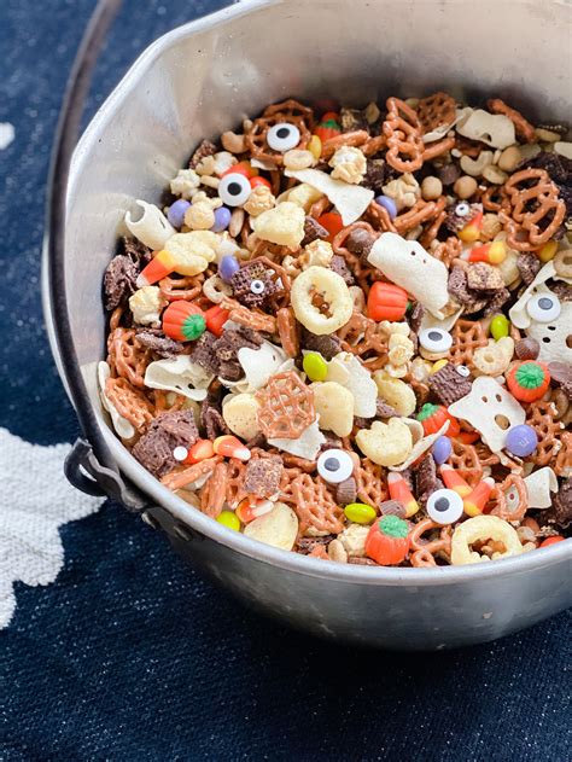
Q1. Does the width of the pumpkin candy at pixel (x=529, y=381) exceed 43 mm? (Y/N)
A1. N.

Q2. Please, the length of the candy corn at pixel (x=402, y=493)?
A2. 21 mm.

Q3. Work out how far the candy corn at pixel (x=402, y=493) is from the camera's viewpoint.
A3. 674 mm.

